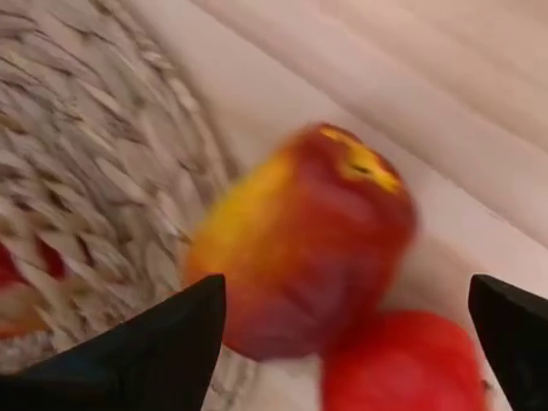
If the arm slides the red apple at column 408, row 379 to the left in the image, does that move it toward or away from the red-yellow apple at column 294, row 243?
Answer: toward
If the picture were rotated 270 degrees clockwise, would the red apple at column 408, row 379 appear below or above the red-yellow apple at column 294, row 243?
Answer: above
Suppose the gripper picks items starting from the bottom of the frame and working up. Which of the red-yellow apple at column 294, row 243 or the red apple at column 408, row 379 does it pick first?
Answer: the red apple
Suppose the image is a map with north at the bottom. Is the red apple at column 408, row 379 north of the red-yellow apple at column 294, row 243?
Answer: yes
